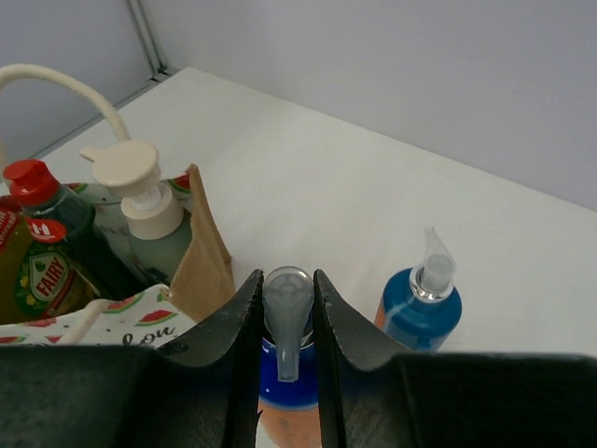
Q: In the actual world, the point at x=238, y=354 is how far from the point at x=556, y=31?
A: Around 46.6 cm
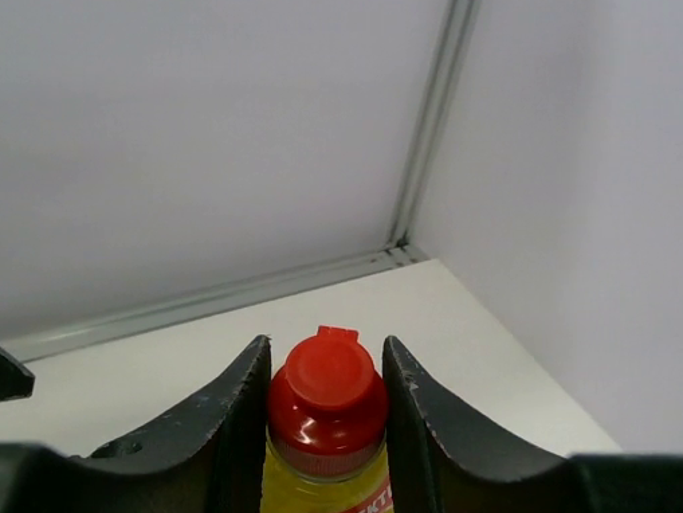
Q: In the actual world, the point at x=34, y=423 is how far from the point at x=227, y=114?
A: Around 40.0 cm
